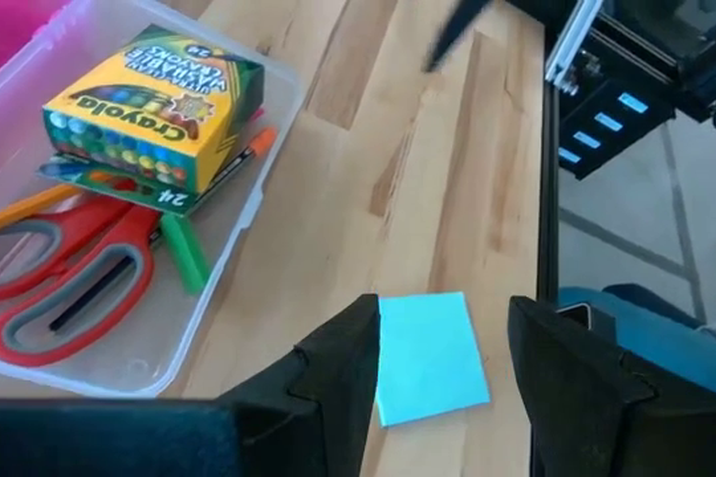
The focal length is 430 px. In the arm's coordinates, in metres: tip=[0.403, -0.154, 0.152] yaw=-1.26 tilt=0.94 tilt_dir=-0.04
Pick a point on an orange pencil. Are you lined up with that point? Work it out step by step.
Orange pencil: pixel (24, 210)
Going straight down, the gripper lands at: (310, 405)
Gap right in the image ≈ -0.147 m
Gap up in the image ≈ 0.072 m
Image right, in the arm's axes = (cos(yaw), sin(yaw)) = (cos(-1.26), sin(-1.26)) = (0.306, -0.952)
Image up, in the arm's axes = (-sin(yaw), cos(yaw)) = (0.952, 0.306)
Move = gap right × image right + gap up × image up = -0.147 × (0.306, -0.952) + 0.072 × (0.952, 0.306) = (0.024, 0.162) m
Goal = tip + move = (0.403, -0.154) + (0.024, 0.162) = (0.427, 0.008) m
Distance to move = √(0.024² + 0.162²) = 0.164 m
Lined up (within 0.02 m)? 0.164 ≥ 0.02, so no
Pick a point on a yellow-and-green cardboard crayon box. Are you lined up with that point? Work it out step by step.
Yellow-and-green cardboard crayon box: pixel (153, 118)
Going straight down, the gripper lands at: (310, 405)
Gap right in the image ≈ -0.105 m
Gap up in the image ≈ 0.120 m
Image right, in the arm's axes = (cos(yaw), sin(yaw)) = (cos(-1.26), sin(-1.26)) = (0.306, -0.952)
Image up, in the arm's axes = (-sin(yaw), cos(yaw)) = (0.952, 0.306)
Move = gap right × image right + gap up × image up = -0.105 × (0.306, -0.952) + 0.120 × (0.952, 0.306) = (0.082, 0.137) m
Goal = tip + move = (0.403, -0.154) + (0.082, 0.137) = (0.485, -0.017) m
Distance to move = √(0.082² + 0.137²) = 0.160 m
Lined up (within 0.02 m)? 0.160 ≥ 0.02, so no
